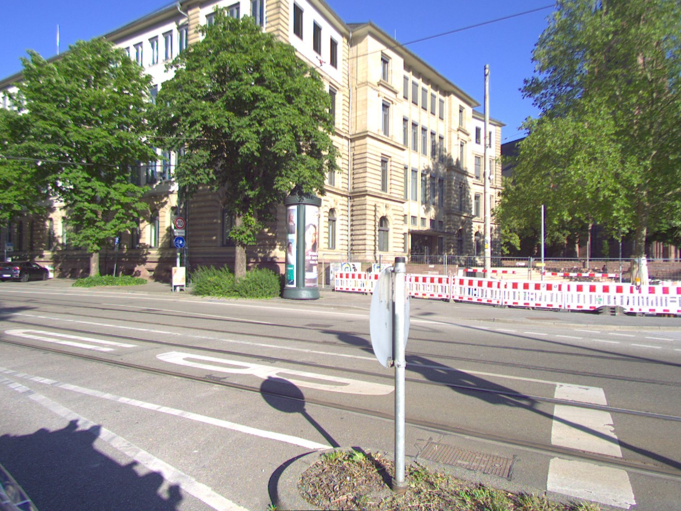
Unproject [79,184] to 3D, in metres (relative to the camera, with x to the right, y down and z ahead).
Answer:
(-14.81, -3.92, 23.53)

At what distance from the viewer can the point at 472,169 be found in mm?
51669

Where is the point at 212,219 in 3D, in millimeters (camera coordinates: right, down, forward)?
(-8561, -2316, 27971)

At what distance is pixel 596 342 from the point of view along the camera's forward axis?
8.90 metres

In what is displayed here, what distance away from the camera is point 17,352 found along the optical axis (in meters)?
6.87

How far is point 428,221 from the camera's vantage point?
4135cm

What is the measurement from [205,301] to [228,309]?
13.9 feet

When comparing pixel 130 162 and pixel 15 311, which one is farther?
pixel 130 162

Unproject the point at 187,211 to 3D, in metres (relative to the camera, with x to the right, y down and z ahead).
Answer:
(-10.40, -2.94, 28.50)

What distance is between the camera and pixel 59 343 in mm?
7678

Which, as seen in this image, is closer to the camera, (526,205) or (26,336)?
(26,336)

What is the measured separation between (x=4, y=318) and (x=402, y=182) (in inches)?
1199

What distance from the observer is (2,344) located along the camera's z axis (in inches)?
296

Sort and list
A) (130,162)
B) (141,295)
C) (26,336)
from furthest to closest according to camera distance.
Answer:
(130,162) > (141,295) > (26,336)

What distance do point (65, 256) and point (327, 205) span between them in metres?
24.4

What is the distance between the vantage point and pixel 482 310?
626 inches

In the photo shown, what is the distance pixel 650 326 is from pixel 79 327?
14195 millimetres

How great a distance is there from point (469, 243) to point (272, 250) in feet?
94.3

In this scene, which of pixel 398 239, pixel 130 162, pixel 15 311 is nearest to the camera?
pixel 15 311

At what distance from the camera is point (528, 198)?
2888cm

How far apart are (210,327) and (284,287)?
10072 millimetres

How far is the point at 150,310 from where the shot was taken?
45.0 ft

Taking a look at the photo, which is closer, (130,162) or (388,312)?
(388,312)
